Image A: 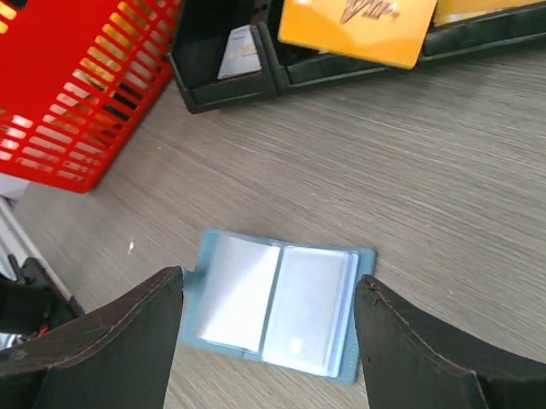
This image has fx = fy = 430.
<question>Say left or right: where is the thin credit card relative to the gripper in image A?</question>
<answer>right</answer>
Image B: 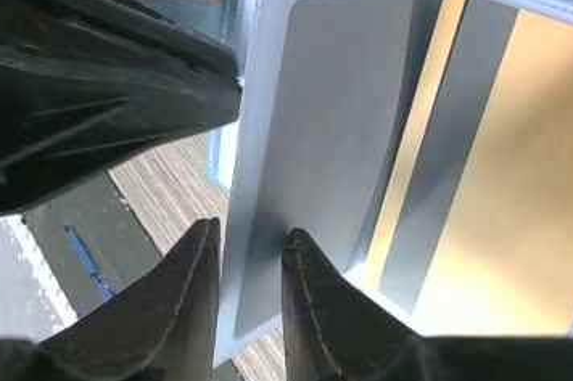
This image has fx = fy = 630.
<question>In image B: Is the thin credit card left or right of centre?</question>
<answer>right</answer>
